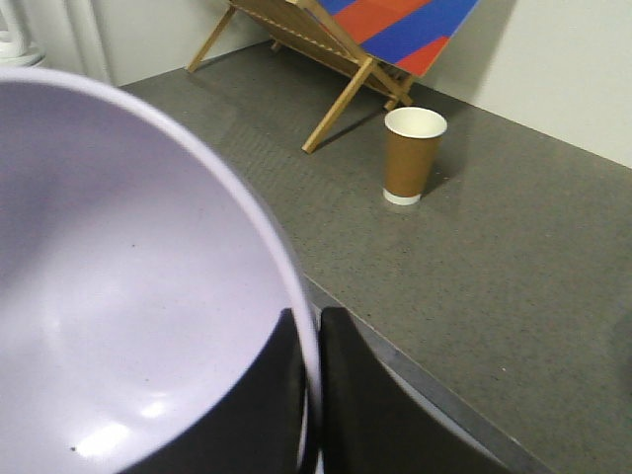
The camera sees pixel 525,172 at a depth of 34.5 inches.
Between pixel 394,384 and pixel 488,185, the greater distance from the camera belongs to pixel 488,185.
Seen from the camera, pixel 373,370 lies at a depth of 3.5 inches.
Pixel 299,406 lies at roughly 3.1 inches from the camera.
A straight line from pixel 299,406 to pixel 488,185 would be 32.6 inches long.
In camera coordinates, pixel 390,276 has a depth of 26.7 inches.
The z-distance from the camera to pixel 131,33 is 42.6 inches.
